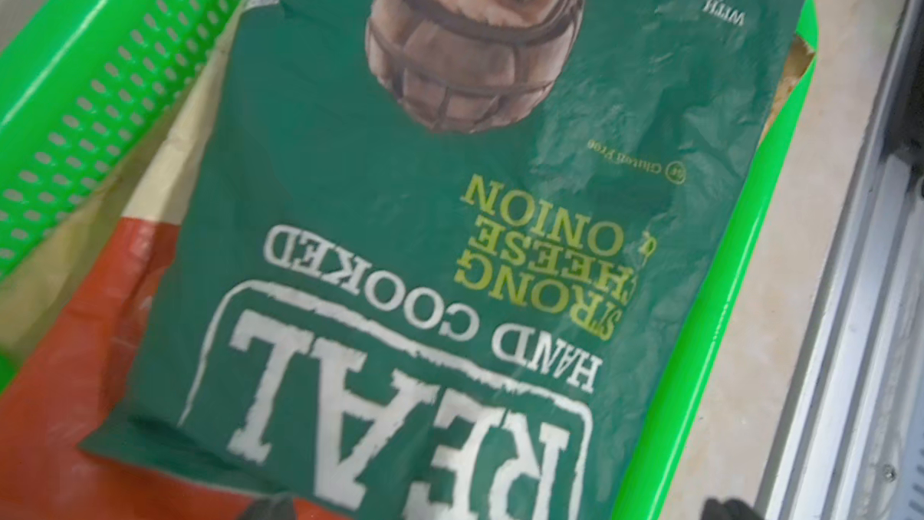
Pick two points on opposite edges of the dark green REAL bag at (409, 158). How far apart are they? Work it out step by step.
Physical size ≈ 17.2 cm
Opposite edges: (224, 90), (707, 269)
Size in pixels = √((707 − 224)² + (269 − 90)²) = 515 px
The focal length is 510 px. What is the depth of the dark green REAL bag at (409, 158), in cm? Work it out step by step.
Depth = focal length × physical size / size in pixels = 510 × 17.2 / 515 = 17.0 cm
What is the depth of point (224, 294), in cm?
15.7
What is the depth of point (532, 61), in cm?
18.0
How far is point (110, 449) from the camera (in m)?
0.15
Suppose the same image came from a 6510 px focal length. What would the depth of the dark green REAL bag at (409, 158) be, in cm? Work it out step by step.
Depth = focal length × physical size / size in pixels = 6510 × 17.2 / 515 = 217.4 cm
